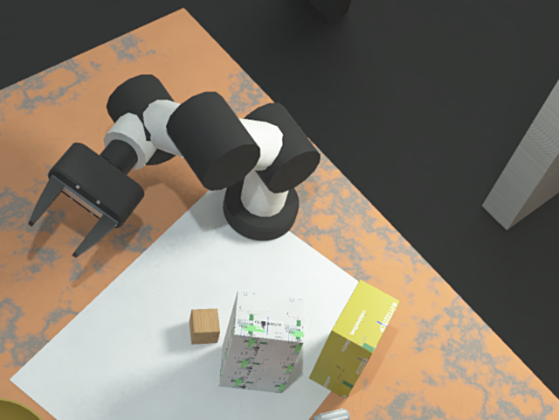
- How far from the camera would you say the block seen at (204, 325) is in feet?
= 4.5
- What's the range from the camera to the box seen at (353, 339) in feet?
= 4.2
- What distance separates pixel (224, 343) from the camera in feet?
= 4.5
- Less than 4 ft between the lens and pixel (526, 360)? (Y/N)
= N.
- How far is pixel (182, 163) from where the picture was taken in feet?
= 5.2
- Which sits in front relative to the camera, pixel (460, 193) or pixel (365, 368)?
= pixel (365, 368)
